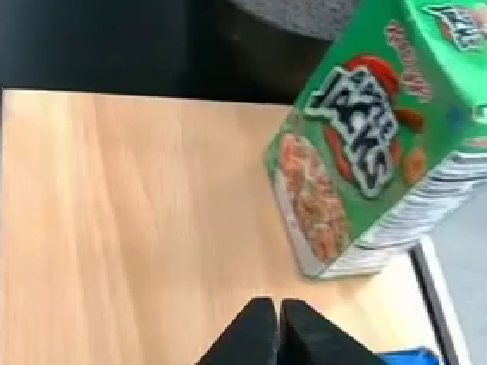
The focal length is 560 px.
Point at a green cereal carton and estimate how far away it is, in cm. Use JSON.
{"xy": [431, 102], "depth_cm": 18.1}
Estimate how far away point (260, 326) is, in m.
0.091
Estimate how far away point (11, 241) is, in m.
0.237
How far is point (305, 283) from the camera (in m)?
0.266
